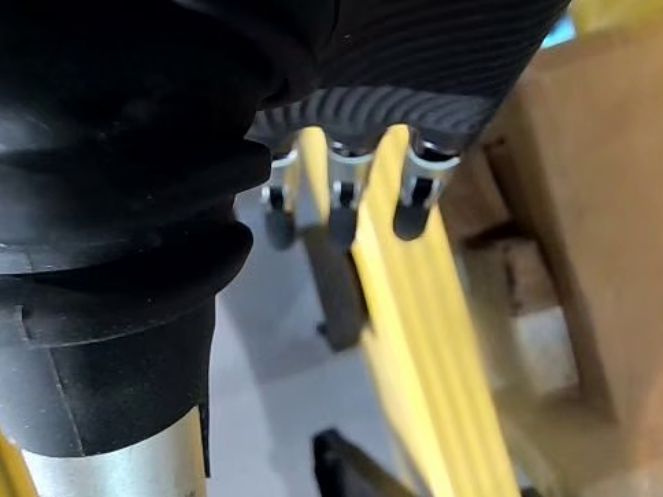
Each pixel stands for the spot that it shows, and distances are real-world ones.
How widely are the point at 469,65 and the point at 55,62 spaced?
0.239 feet

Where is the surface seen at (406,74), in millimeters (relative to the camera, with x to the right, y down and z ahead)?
(15, -35, 90)

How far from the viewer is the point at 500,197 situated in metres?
0.514

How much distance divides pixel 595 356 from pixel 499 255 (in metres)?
0.136

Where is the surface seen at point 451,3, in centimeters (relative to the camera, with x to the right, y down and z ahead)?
(1.8, -3.8, 7.2)

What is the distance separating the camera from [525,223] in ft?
1.621

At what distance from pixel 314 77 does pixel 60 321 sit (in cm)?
5.6

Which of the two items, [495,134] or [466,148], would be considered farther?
[495,134]

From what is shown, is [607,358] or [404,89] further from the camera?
[607,358]

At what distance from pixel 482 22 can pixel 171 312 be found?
7.0 centimetres

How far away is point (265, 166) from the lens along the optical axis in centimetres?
7.1

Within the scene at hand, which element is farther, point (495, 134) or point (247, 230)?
point (495, 134)

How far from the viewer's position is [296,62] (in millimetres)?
69

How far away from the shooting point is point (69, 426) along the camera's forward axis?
2.32 inches

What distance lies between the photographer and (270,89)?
0.229 feet

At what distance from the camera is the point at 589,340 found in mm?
442

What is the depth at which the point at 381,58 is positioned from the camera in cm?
8.5

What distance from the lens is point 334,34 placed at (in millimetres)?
75

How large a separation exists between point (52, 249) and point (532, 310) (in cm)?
49.4

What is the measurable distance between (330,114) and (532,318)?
0.439 metres

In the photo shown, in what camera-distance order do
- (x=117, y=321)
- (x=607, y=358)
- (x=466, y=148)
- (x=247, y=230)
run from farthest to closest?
1. (x=607, y=358)
2. (x=466, y=148)
3. (x=247, y=230)
4. (x=117, y=321)

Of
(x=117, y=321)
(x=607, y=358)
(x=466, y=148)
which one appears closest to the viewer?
(x=117, y=321)

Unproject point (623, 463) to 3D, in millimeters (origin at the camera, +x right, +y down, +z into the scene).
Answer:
(276, 204, 404)
